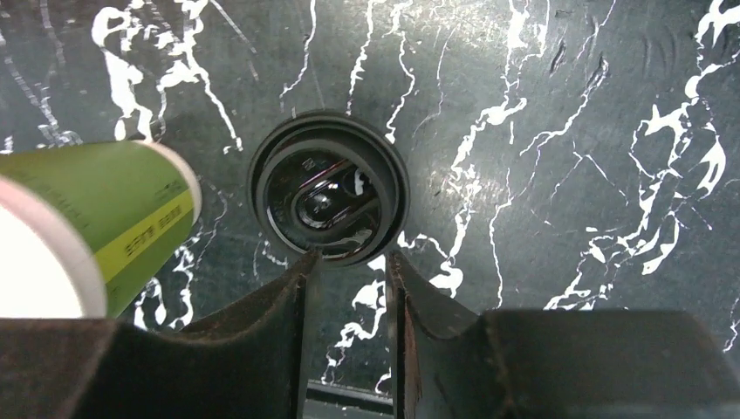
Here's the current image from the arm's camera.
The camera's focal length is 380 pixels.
From the camera's viewpoint, the closer of pixel (386, 401) and pixel (494, 202) is pixel (494, 202).
Between pixel (83, 188) and pixel (278, 49), the more distant from the lens is pixel (278, 49).
The direct distance between pixel (278, 49) and pixel (706, 76) works out to two hundred seven millimetres.
Pixel (706, 76) has a depth from the camera of one hundred seventy-nine millimetres.
